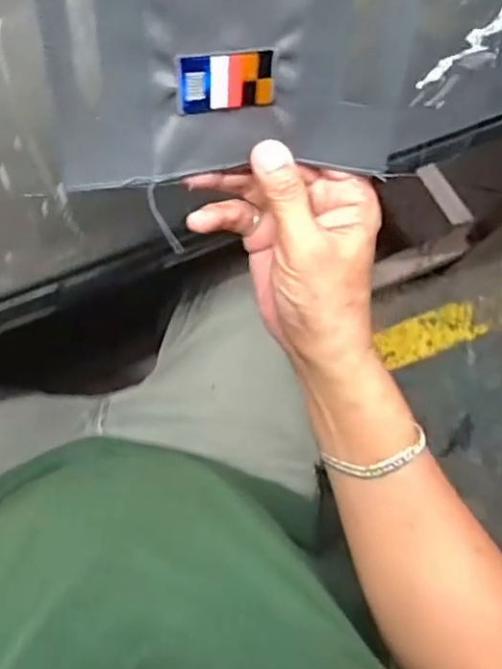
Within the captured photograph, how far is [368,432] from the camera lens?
14.98 inches

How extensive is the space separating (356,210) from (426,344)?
1.139 meters

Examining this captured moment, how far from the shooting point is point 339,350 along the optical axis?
35.8cm

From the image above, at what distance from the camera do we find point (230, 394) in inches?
24.46

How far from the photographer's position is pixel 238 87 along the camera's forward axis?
295mm

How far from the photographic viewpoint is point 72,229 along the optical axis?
46.0 centimetres

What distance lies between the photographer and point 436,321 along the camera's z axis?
1.464 metres

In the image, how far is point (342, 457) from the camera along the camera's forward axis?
0.399m

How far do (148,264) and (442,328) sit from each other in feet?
3.521

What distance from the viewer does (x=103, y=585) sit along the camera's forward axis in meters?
0.344

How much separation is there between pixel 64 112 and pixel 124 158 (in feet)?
0.133

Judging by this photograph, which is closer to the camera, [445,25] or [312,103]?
[312,103]

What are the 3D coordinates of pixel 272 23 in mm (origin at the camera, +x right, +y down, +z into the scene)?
(12, -146, 270)

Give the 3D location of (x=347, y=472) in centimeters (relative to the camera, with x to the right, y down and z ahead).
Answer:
(5.2, 7.4, 40.3)

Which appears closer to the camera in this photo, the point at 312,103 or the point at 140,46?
the point at 140,46

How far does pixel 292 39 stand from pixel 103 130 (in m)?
0.104

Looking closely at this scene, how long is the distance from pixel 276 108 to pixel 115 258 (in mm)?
207

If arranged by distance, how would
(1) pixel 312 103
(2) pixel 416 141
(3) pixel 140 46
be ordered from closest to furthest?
(3) pixel 140 46 < (1) pixel 312 103 < (2) pixel 416 141

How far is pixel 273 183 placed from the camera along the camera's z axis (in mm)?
326

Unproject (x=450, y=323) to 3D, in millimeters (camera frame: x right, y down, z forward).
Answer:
(419, -45, 1462)

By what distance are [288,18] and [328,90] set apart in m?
0.045

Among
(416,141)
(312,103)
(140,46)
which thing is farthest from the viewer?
(416,141)
